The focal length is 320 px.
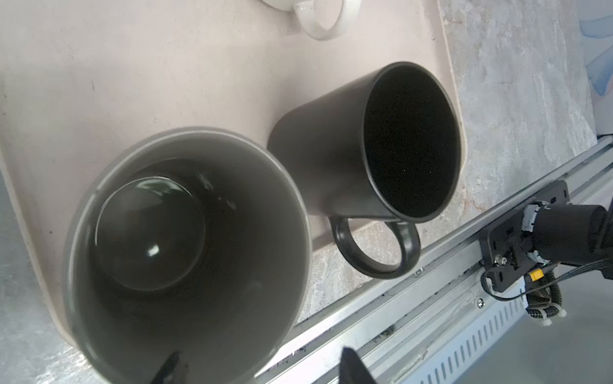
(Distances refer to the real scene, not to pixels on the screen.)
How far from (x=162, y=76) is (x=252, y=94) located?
2.56 inches

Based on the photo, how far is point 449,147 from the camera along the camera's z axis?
8.30 inches

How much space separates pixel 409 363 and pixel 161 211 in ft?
0.895

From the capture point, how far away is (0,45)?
0.147 metres

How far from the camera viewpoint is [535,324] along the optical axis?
46.6 centimetres

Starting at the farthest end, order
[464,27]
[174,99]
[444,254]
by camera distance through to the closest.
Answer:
[464,27] → [444,254] → [174,99]

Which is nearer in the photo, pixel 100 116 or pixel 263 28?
pixel 100 116

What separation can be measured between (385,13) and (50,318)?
345mm

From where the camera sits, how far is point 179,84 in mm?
204

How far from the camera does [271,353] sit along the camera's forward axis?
0.118 metres

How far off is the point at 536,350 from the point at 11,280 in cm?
55.7

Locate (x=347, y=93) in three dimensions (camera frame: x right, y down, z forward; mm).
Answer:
(21, -50, 180)

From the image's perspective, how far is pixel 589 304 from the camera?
558 millimetres

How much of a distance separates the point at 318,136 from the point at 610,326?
2.145 feet

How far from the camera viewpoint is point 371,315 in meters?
0.307

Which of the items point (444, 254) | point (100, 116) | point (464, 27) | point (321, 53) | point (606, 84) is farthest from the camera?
point (606, 84)

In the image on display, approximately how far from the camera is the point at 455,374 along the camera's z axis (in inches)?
14.66

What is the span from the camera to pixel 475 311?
0.394 m

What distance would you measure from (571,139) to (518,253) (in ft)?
0.749

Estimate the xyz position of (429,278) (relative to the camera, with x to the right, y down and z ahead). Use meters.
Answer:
(0.118, 0.080, 0.353)

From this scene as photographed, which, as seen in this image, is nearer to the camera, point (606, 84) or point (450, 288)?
point (450, 288)

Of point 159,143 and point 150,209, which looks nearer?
point 159,143

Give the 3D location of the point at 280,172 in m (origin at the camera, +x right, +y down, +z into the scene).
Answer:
(-0.011, -0.007, 0.119)
